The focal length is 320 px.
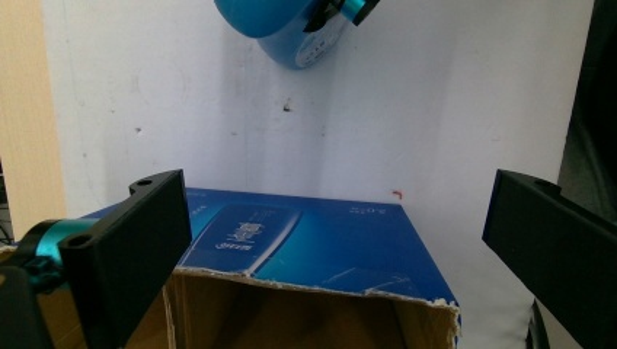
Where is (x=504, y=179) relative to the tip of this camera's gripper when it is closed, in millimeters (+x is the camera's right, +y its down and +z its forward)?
(48, -6, -22)

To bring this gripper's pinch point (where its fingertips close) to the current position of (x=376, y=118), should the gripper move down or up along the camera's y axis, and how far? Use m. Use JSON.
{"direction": "up", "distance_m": 0.060}

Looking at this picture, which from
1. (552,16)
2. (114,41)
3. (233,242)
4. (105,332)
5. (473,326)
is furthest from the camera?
(473,326)

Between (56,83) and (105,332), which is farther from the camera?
(56,83)

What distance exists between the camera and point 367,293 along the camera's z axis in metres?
0.15

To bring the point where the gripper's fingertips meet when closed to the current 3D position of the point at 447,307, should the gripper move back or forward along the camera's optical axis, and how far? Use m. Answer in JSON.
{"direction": "forward", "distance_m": 0.037}

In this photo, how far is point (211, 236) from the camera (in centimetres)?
20.7

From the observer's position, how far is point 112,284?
0.06 metres

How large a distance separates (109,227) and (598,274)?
10.1 centimetres

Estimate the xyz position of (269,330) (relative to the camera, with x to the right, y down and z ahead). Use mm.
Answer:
(-33, 133, 268)

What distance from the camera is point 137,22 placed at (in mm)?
300

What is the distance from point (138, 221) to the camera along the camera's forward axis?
0.07 metres

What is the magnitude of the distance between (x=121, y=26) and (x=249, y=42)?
127 millimetres

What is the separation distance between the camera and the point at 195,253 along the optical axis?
181 millimetres

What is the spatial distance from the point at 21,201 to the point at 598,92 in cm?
68.7

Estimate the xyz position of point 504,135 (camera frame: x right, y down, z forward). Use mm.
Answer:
(180, -36, 289)

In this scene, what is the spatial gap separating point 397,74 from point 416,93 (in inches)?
0.96

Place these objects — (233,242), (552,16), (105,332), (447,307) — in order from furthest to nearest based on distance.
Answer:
1. (552,16)
2. (233,242)
3. (447,307)
4. (105,332)

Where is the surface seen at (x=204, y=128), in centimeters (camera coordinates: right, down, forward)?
(-10.4, -4.6, 31.3)

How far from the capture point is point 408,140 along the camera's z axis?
297 millimetres

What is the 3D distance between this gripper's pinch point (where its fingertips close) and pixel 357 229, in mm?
130

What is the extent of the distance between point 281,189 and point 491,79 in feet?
0.72

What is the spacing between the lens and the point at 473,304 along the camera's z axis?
323 millimetres

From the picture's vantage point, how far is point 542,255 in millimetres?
79

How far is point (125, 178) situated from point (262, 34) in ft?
0.84

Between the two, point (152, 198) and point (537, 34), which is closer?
point (152, 198)

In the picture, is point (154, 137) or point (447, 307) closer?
point (447, 307)
